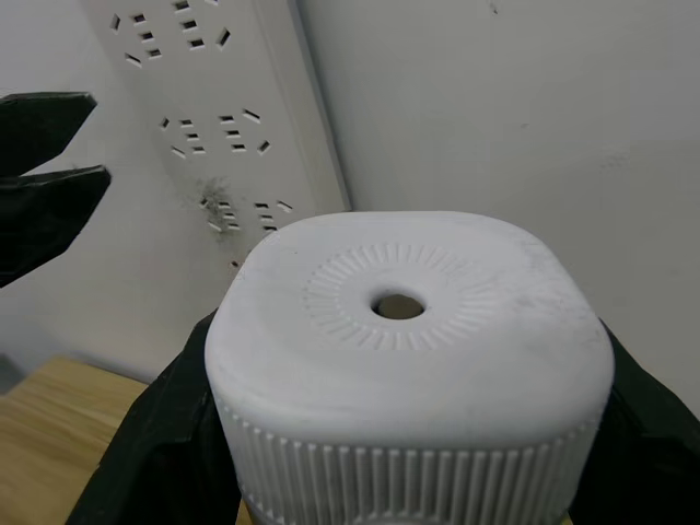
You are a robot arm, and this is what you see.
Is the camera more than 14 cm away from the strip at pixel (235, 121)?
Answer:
Yes
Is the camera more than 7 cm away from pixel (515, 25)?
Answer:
Yes
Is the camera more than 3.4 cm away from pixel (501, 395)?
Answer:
Yes
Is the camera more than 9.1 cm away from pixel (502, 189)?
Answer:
Yes
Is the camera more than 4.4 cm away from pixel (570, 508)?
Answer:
Yes
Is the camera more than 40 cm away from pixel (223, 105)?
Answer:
No
